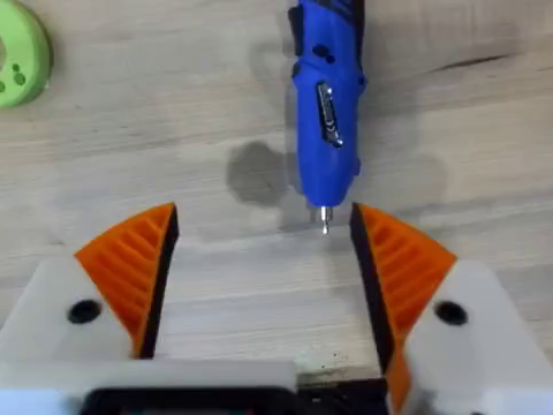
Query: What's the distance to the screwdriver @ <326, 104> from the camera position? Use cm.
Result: 30.6 cm
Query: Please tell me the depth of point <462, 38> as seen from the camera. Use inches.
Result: 13.1 in
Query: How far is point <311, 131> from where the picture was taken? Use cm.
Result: 31.3 cm
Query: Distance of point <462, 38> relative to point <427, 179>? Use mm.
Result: 113 mm
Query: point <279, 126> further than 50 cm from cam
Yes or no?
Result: no
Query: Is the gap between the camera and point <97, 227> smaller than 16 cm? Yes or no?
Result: no
